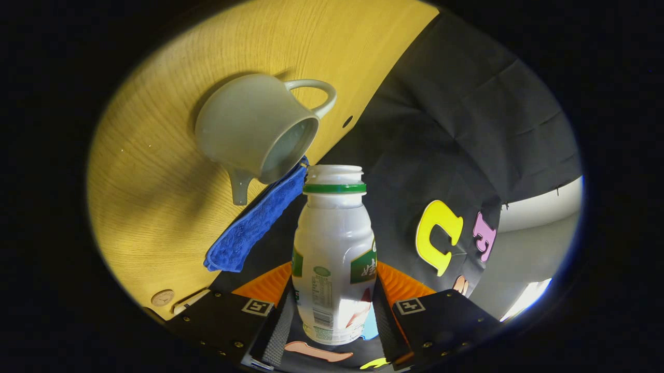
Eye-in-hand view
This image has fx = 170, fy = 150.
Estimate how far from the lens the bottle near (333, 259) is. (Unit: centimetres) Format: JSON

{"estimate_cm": 7.6}

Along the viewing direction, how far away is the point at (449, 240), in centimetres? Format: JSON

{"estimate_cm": 53.1}

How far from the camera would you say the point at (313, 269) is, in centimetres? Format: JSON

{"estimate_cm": 7.8}

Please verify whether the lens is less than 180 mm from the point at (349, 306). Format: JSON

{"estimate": true}

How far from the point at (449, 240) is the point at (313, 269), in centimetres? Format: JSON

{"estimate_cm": 69.6}

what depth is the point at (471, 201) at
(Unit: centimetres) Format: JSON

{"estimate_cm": 61.4}

